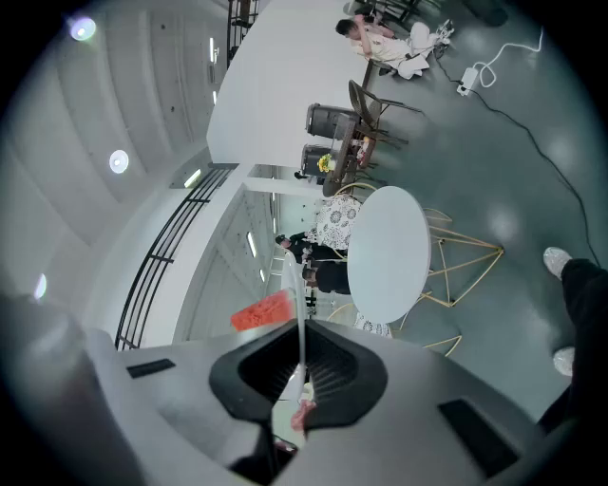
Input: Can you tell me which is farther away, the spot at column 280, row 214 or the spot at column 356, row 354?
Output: spot at column 280, row 214
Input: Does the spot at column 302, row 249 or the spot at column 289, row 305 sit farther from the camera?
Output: spot at column 302, row 249
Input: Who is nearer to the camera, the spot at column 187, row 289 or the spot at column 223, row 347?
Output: spot at column 223, row 347
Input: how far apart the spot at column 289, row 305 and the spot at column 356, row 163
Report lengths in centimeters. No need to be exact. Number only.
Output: 186
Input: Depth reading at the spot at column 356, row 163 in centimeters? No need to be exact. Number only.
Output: 151
